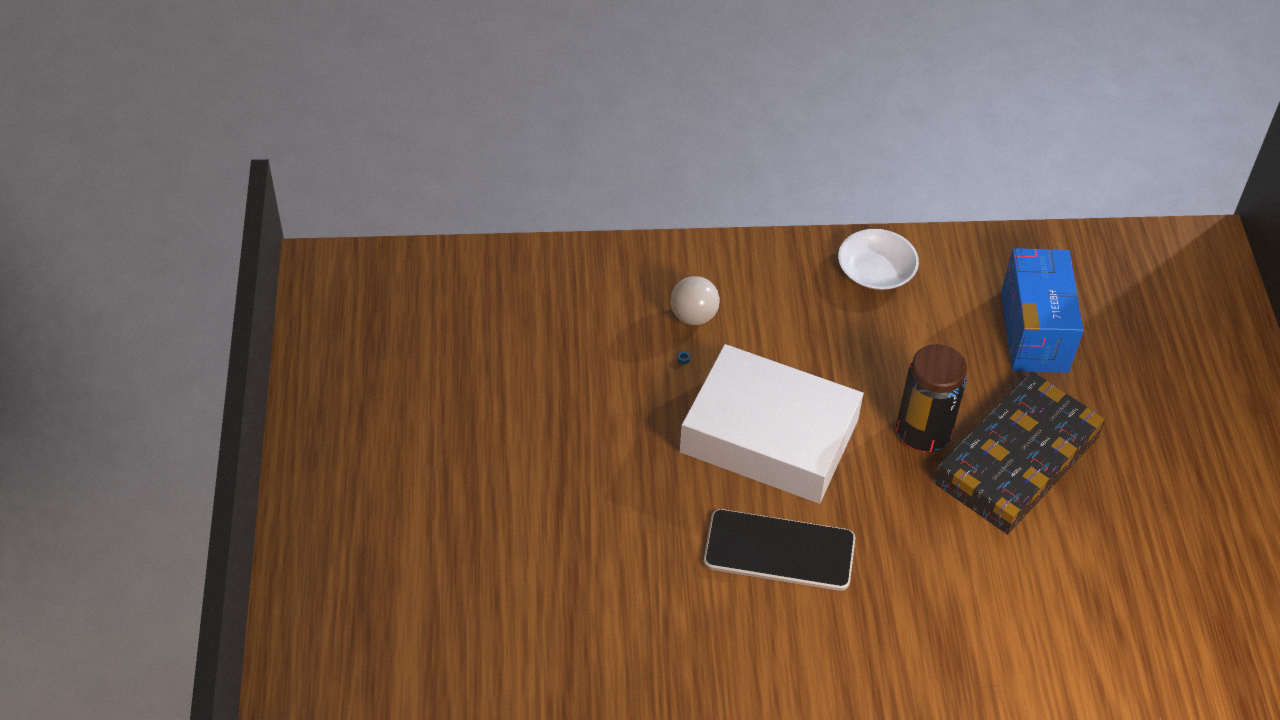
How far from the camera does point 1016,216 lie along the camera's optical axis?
134.87 inches

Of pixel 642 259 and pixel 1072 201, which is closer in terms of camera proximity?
pixel 642 259

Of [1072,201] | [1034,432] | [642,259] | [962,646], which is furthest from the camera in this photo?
[1072,201]

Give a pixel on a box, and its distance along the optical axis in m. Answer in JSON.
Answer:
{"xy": [1041, 310], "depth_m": 2.042}

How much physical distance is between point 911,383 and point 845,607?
0.822ft

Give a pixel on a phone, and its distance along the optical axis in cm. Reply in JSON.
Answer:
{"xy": [780, 549], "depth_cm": 191.9}

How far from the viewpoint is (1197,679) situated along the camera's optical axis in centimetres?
184.3

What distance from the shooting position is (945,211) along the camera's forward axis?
135.02 inches

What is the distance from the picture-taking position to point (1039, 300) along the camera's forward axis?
6.729 feet

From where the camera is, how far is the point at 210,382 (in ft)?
10.29

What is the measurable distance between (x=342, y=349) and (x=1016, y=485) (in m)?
0.77

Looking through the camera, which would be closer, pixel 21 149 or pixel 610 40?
pixel 21 149

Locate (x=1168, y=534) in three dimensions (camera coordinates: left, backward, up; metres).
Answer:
(-0.568, -1.952, -0.188)

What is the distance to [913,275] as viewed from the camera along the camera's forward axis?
2.15 meters

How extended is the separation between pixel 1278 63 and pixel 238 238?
2.11m

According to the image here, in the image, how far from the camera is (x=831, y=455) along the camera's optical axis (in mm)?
1942

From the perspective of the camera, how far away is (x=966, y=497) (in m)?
1.96

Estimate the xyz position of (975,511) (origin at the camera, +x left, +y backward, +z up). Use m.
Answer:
(-0.362, -1.961, -0.164)

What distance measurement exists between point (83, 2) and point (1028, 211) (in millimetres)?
1961
